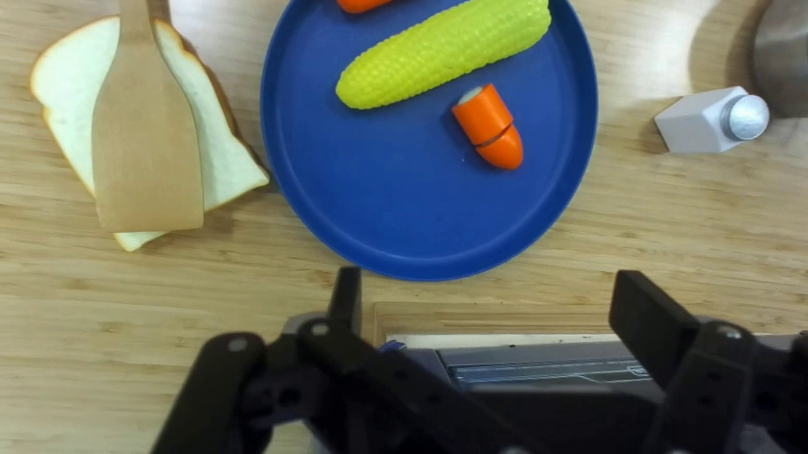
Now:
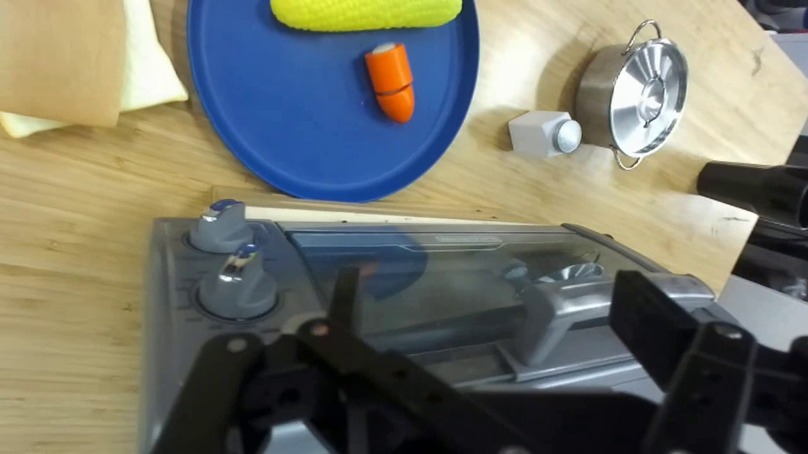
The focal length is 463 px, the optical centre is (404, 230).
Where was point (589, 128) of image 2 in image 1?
[784, 96]
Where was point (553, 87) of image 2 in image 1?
[712, 58]
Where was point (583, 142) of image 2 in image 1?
[777, 118]
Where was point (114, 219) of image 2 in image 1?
[228, 309]
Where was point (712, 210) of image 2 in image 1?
out of view
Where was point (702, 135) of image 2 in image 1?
out of view
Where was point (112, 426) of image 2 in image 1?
out of view
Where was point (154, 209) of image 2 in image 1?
[262, 294]
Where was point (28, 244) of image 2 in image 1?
[162, 344]
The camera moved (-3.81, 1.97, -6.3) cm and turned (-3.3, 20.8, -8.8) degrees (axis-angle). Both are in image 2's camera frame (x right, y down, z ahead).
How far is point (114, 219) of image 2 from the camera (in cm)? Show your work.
Match in image 1: (228, 309)
Lens distortion: small
Without the rotation = (228, 309) rotated by (3.3, -20.8, 8.8) degrees = (-16, 248)
Shift in x = -16 - 114 = -130 px
Pixels from centre = -16 - 404 = -420 px
Depth = (focal length * move right - pixels from centre * move ahead) / shift = (463 * (-3.81) - (-420) * (-6.3)) / (-130) = (-1764.03 - 2646) / (-130) = -4410.03 / (-130) = 33.9 cm
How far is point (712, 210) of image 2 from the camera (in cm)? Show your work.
Match in image 1: out of view, so can't triangulate
Depth: about 71.4 cm
